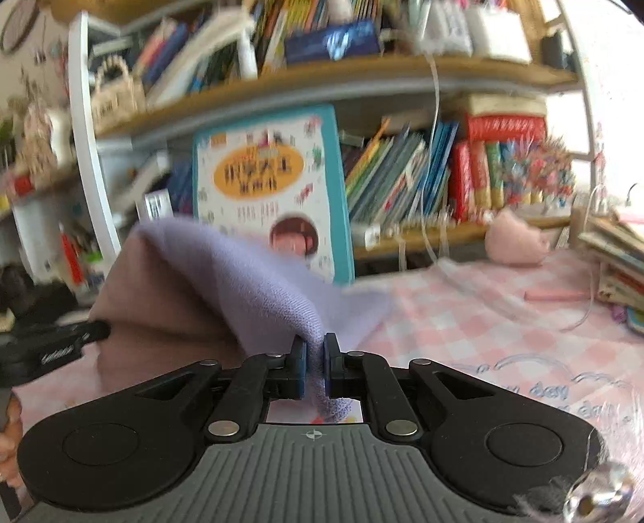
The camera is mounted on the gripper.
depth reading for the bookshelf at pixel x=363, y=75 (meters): 0.417
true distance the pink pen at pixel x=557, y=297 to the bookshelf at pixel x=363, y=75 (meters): 0.426
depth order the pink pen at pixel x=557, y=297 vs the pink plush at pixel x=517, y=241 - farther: pink plush
